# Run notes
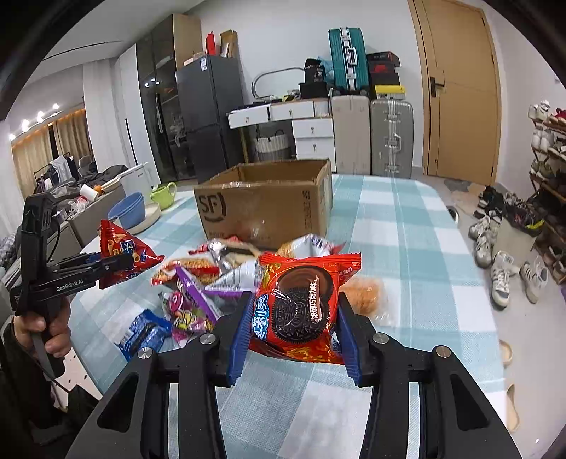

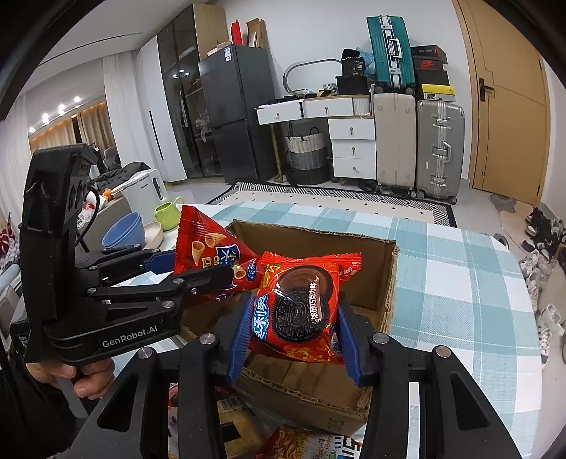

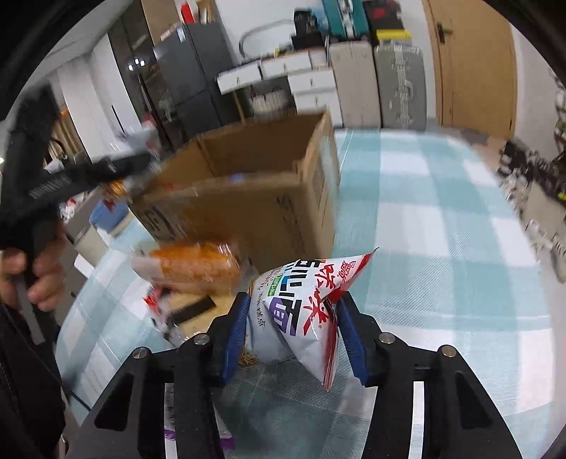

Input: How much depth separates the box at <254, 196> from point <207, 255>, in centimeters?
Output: 3.8
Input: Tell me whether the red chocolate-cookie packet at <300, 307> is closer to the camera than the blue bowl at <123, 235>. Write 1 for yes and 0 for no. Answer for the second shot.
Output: 1
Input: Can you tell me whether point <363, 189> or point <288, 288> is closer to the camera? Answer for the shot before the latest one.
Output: point <288, 288>
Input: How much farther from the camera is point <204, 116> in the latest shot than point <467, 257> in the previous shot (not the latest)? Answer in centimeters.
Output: 164.6
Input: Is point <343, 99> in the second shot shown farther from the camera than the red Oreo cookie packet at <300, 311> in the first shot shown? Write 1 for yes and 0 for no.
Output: 1
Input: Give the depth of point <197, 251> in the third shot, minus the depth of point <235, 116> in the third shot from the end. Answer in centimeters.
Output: -183.4
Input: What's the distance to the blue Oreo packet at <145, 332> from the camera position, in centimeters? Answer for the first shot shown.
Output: 20.9
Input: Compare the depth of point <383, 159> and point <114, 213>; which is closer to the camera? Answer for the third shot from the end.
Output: point <114, 213>
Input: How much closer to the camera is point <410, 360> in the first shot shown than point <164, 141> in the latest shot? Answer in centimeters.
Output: 246.1
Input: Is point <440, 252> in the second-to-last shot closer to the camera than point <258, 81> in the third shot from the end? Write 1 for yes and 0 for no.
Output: 1
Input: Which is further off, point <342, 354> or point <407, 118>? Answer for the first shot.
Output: point <407, 118>
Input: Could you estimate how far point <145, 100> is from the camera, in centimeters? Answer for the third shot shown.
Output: 198.4
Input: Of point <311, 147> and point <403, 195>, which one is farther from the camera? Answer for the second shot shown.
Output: point <311, 147>
